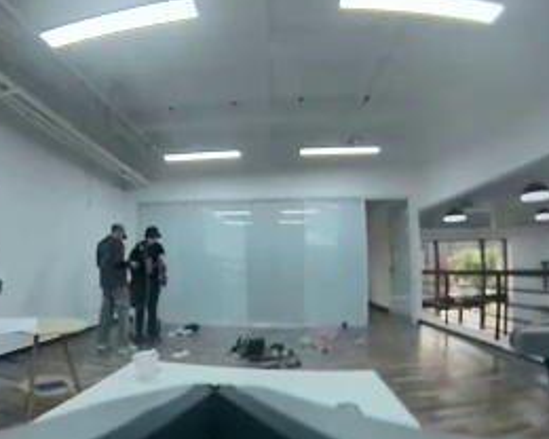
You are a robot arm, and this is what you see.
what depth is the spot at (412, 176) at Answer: Around 5.86 m
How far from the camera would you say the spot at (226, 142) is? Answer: Around 5.83 m
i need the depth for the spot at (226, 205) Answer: Around 5.71 m
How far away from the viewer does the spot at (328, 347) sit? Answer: Around 4.08 m
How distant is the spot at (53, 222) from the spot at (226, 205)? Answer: Around 3.00 m
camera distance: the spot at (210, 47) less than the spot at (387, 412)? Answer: No
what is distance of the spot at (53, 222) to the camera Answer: Around 3.42 m
